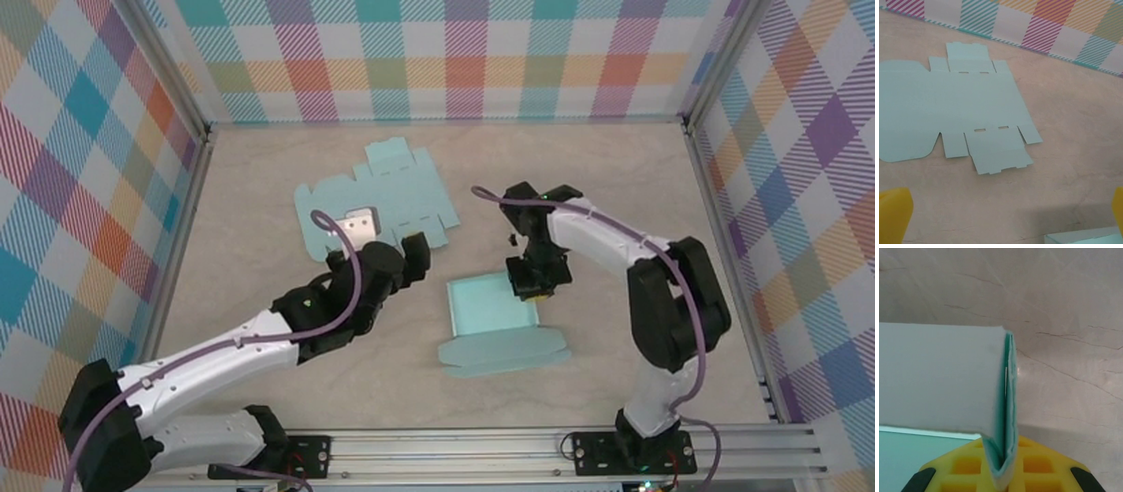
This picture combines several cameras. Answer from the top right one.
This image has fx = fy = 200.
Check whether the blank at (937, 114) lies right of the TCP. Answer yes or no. no
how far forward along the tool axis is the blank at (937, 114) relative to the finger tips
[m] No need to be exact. 0.25 m
